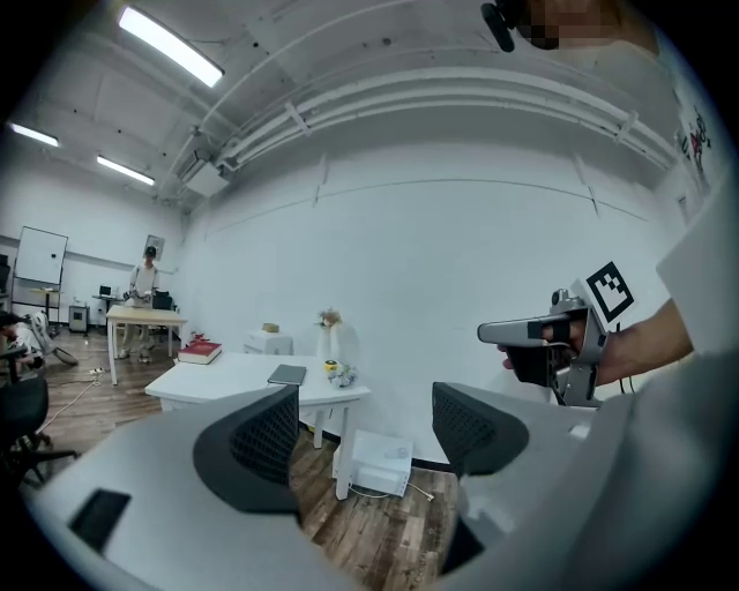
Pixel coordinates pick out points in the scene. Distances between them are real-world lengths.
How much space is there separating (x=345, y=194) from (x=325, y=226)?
372 mm

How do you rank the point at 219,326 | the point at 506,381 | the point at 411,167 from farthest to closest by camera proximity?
the point at 219,326 → the point at 411,167 → the point at 506,381

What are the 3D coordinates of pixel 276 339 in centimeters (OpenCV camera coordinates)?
(-74.7, 35.0, 130.9)

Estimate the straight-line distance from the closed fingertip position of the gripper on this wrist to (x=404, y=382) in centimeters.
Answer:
117.2

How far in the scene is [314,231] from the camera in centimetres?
156.8

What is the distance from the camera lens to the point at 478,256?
105.6 cm

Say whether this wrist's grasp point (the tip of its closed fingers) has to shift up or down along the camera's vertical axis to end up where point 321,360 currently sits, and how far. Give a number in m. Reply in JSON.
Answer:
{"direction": "down", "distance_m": 0.380}

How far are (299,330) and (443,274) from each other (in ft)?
4.114

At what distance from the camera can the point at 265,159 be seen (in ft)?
7.335

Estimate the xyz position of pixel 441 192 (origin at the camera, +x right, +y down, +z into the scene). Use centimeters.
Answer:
(57.6, -82.7, 119.4)

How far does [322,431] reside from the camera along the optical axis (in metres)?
1.281

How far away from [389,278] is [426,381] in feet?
2.497

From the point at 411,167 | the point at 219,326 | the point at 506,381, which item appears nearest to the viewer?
the point at 506,381

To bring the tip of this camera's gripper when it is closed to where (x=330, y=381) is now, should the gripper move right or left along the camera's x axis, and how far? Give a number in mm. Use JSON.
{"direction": "left", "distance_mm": 182}

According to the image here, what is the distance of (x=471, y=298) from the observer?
1047mm

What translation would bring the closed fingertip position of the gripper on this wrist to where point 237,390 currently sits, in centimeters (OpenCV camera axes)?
(-53.3, 32.3, 44.4)

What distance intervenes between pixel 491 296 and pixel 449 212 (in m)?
0.668

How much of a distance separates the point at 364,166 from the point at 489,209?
47.58 inches

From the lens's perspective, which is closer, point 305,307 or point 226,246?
point 305,307

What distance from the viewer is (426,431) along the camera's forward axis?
102.0 centimetres

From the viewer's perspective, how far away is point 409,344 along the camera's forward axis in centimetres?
114.7

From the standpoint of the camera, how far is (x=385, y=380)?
116.9cm

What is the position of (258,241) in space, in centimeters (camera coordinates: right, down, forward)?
(-134.7, -67.8, 188.0)

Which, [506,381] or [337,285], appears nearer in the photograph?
[506,381]

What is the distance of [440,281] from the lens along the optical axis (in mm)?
1129

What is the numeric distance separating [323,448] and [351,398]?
942mm

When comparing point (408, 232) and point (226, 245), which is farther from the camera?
point (226, 245)
